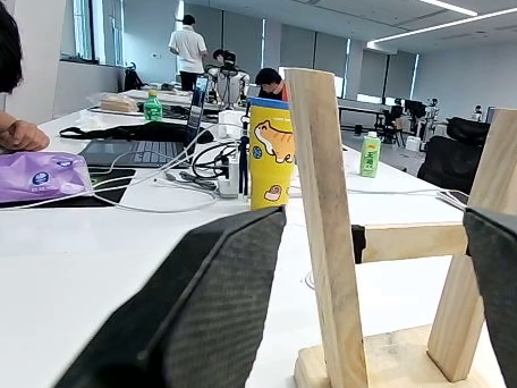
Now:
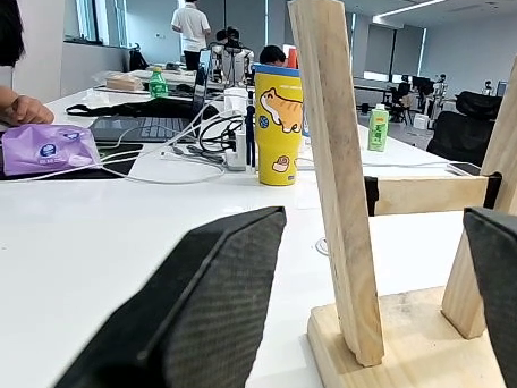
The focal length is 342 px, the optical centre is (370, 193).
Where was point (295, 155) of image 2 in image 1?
[287, 184]
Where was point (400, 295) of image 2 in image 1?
[387, 335]
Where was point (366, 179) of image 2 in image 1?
[354, 229]
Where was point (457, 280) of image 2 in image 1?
[442, 320]
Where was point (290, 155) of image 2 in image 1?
[283, 184]
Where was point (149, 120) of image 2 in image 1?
[142, 145]
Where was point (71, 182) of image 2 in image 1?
[62, 210]
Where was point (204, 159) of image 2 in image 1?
[197, 186]
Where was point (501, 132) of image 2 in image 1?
[482, 179]
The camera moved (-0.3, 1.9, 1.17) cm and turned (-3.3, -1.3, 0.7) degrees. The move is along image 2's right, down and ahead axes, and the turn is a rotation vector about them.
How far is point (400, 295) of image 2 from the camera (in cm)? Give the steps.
Match in image 1: (387, 335)
Lens distortion: small
Corrected for the turn = (387, 335) rotated by (3.3, 1.3, -0.7) degrees = (396, 312)
Shift in y = 312 - 295 = 17 px
Pixels from centre = 312 - 193 = 119 px
Depth = (focal length * move down - pixels from centre * move ahead) / shift = (342 * 1.9 - 119 * 1.17) / 17 = (649.8 - 139.23) / 17 = 510.57 / 17 = 30.0 cm
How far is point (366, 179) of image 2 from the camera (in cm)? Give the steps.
Match in image 1: (354, 229)
Lens distortion: small
Corrected for the turn = (354, 229) rotated by (3.3, 1.3, -0.7) degrees = (362, 209)
Shift in y = 209 - 179 = 30 px
Pixels from centre = 209 - 193 = 16 px
Depth = (focal length * move down - pixels from centre * move ahead) / shift = (342 * 1.9 - 16 * 1.17) / 30 = (649.8 - 18.72) / 30 = 631.08 / 30 = 21.0 cm
